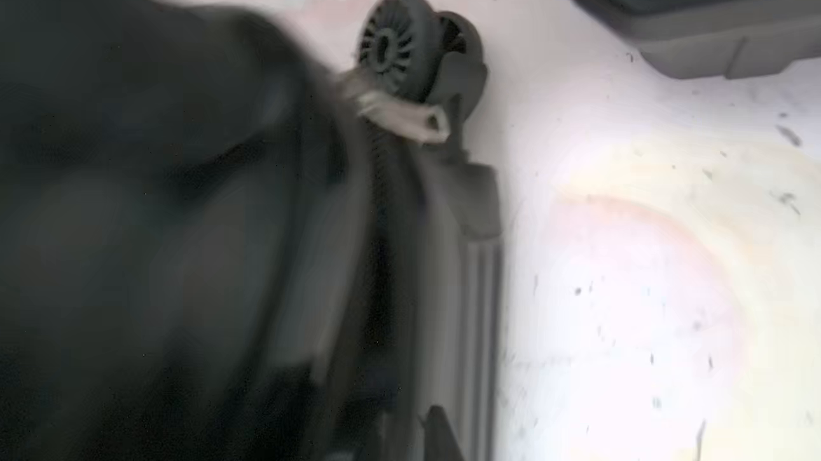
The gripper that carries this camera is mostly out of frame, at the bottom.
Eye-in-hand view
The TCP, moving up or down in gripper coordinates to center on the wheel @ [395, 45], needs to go 6 centimetres up.
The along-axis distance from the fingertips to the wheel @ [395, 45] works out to 13 centimetres.
